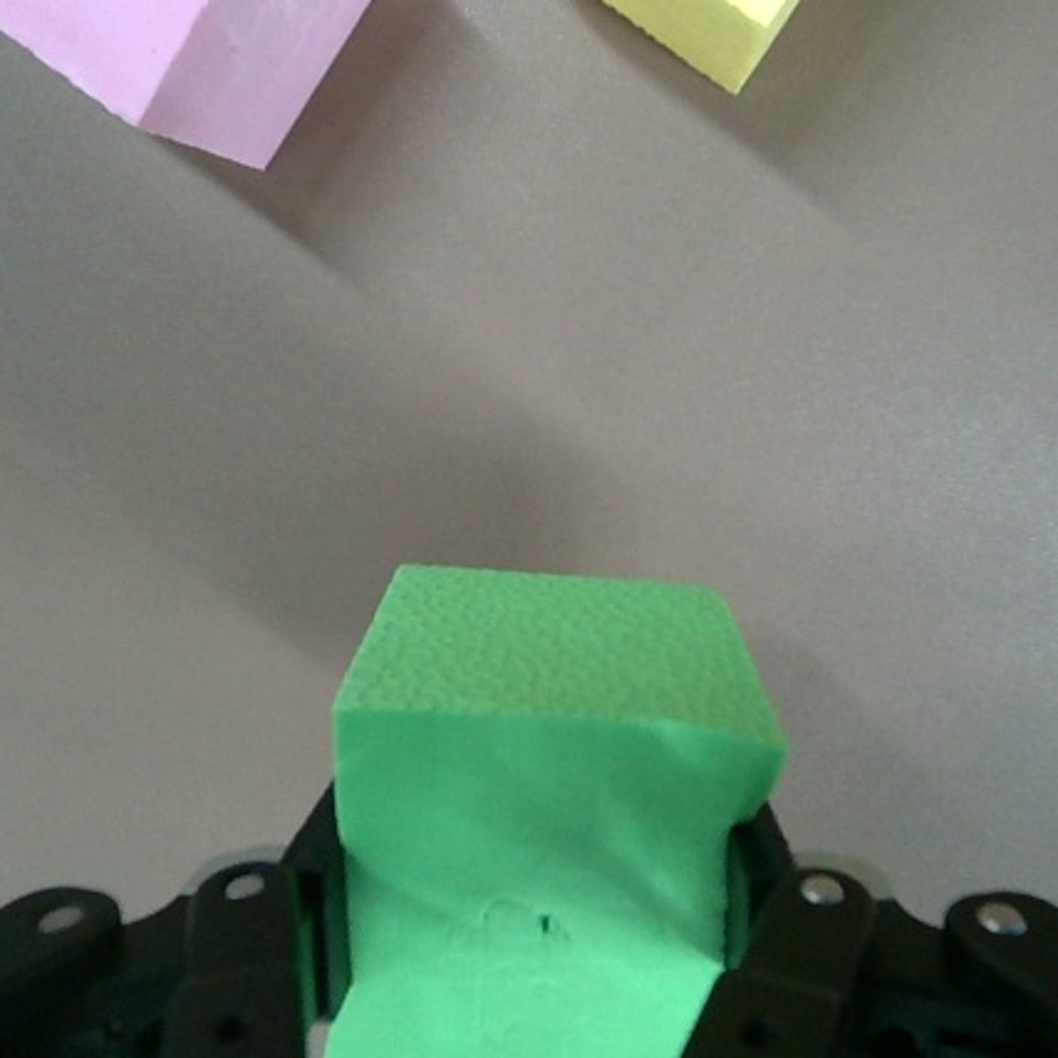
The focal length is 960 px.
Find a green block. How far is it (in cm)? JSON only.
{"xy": [561, 742], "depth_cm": 12.5}
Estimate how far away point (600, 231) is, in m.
0.230
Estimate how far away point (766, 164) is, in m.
0.225
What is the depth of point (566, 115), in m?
0.226
